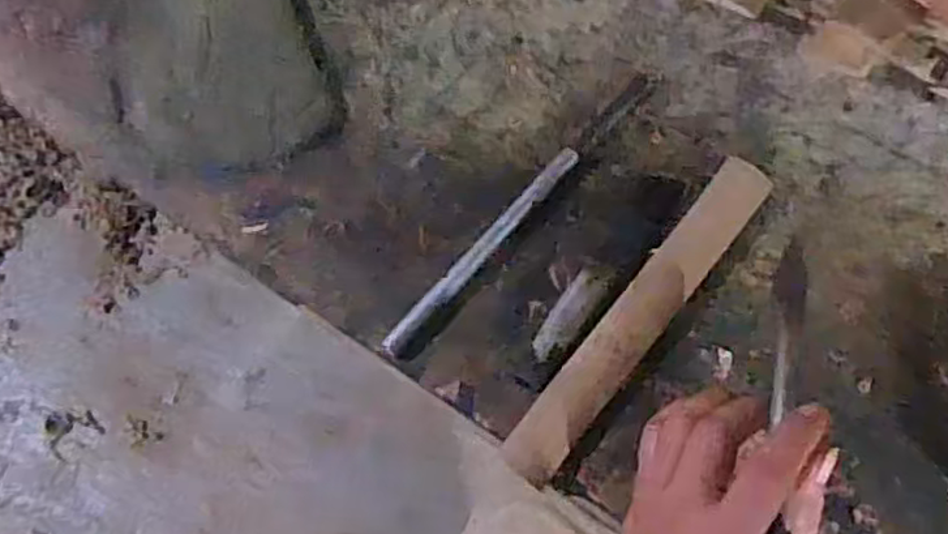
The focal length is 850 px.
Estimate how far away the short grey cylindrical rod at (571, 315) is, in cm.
49.8
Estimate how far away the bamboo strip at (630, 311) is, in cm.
49.9
